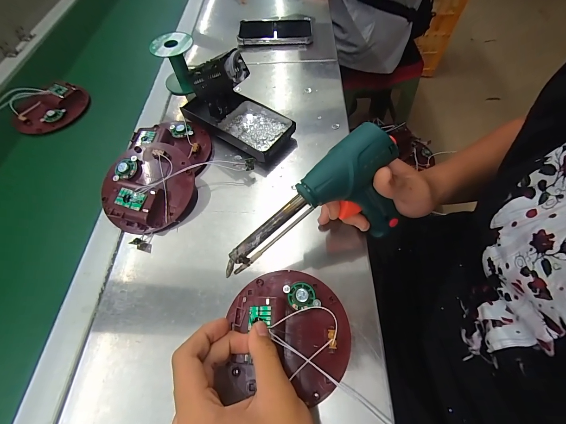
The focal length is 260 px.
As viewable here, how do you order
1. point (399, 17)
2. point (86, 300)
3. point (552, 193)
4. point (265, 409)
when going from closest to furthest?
point (265, 409), point (552, 193), point (86, 300), point (399, 17)

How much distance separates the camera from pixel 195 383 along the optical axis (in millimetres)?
173

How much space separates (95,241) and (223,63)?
0.265m

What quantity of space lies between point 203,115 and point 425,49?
163.6cm

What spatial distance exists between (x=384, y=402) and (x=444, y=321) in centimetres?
17.4

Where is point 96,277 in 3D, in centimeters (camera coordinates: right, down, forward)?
(-21.4, 7.5, 29.4)

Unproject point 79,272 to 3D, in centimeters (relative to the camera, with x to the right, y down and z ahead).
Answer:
(-23.6, 7.0, 29.7)

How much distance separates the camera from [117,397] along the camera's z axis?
0.236 meters

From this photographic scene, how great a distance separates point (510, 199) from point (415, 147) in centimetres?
59.4

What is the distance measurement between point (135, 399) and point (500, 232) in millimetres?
363

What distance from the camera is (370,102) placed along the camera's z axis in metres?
1.379

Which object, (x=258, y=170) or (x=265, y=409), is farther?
(x=258, y=170)

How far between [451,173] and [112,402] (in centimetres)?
42.4

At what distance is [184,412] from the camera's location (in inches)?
6.27

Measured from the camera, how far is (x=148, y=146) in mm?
351

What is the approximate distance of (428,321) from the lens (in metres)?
0.333

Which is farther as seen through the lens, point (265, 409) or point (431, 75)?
point (431, 75)

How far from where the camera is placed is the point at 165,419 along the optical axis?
0.748ft

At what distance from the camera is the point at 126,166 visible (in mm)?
332

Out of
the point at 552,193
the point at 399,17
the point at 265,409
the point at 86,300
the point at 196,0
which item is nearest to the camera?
the point at 265,409

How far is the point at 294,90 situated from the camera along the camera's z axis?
441mm

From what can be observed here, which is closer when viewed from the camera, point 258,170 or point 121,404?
point 121,404

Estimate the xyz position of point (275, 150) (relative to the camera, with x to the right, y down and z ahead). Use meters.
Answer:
(-0.010, -0.086, 0.358)
